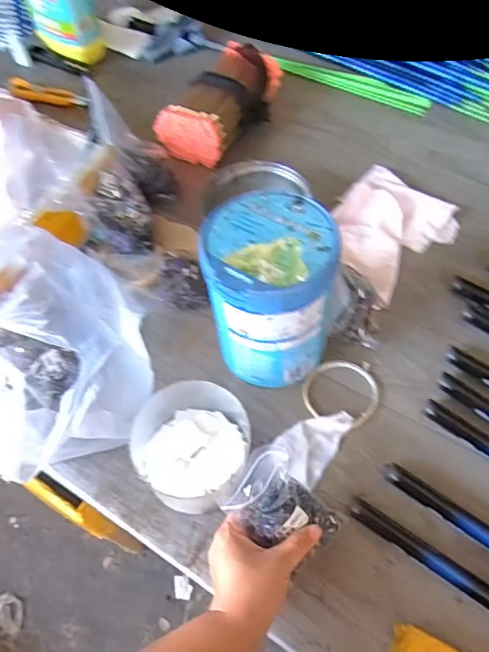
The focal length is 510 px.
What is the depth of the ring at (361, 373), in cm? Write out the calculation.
Edges: (301, 395), (381, 395)
True span ~ 9.0 cm
Span in the image = 381 - 301 = 80 px
Depth = focal length * true span / span in the image = 510 * 9.0 / 80 = 57.4 cm
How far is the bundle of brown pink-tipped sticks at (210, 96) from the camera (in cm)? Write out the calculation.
Edges: (270, 57), (171, 156)
True span ~ 22.4 cm
Span in the image = sqrt((270 - 171)**2 + (156 - 57)**2) = 140 px
Depth = focal length * true span / span in the image = 510 * 22.4 / 140 = 81.6 cm
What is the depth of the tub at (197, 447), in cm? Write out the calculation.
Edges: (189, 380), (190, 514)
True span ~ 13.7 cm
Span in the image = sqrt((190 - 189)**2 + (514 - 380)**2) = 134 px
Depth = focal length * true span / span in the image = 510 * 13.7 / 134 = 52.1 cm
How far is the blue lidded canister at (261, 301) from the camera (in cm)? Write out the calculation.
Edges: (269, 191), (269, 388)
True span ~ 20.9 cm
Span in the image = 388 - 191 = 197 px
Depth = focal length * true span / span in the image = 510 * 20.9 / 197 = 54.1 cm
